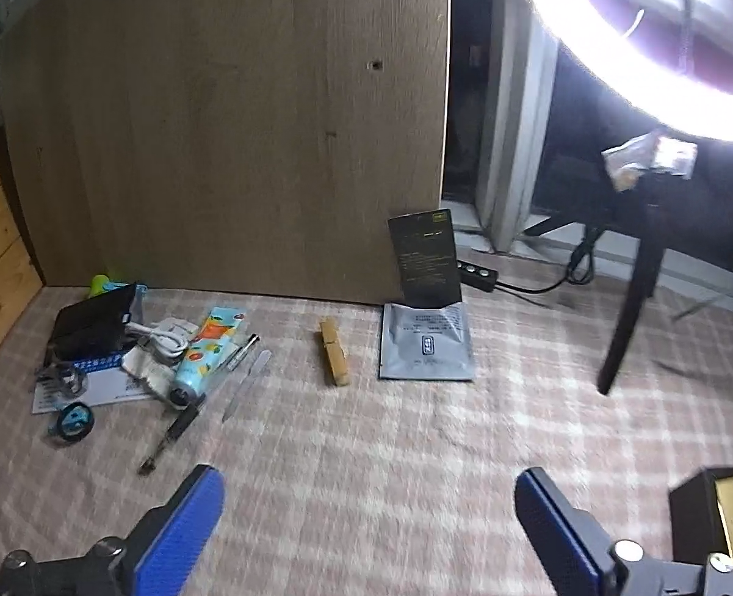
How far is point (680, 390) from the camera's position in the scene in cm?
26.0

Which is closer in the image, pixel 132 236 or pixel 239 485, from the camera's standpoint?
pixel 239 485

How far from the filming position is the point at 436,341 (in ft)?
1.026

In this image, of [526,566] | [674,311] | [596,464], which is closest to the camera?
[526,566]

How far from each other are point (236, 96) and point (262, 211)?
108 millimetres

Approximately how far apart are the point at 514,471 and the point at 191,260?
359 millimetres

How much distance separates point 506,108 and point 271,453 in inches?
14.36

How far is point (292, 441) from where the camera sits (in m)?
0.260

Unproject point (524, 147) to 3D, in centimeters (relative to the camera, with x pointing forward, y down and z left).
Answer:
(32.5, -15.2, -15.2)

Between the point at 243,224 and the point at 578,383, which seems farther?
the point at 243,224

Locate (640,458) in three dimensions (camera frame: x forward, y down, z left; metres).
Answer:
(0.221, 0.118, -0.221)

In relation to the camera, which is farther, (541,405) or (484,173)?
(484,173)

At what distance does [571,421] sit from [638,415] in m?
0.071

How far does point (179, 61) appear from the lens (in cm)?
25.7

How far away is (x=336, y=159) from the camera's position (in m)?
0.286

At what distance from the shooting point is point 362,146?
27.7 cm

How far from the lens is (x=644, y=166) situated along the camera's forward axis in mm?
219

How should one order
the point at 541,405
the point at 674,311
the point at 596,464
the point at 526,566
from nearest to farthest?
the point at 526,566 < the point at 596,464 < the point at 541,405 < the point at 674,311

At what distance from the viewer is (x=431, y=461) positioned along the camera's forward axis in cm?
24.2

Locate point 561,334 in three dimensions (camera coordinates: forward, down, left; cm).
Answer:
(31.8, 2.9, -18.2)

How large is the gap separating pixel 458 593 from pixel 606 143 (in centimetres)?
40.8

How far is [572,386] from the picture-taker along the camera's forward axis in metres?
0.277

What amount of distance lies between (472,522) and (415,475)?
5.2 cm
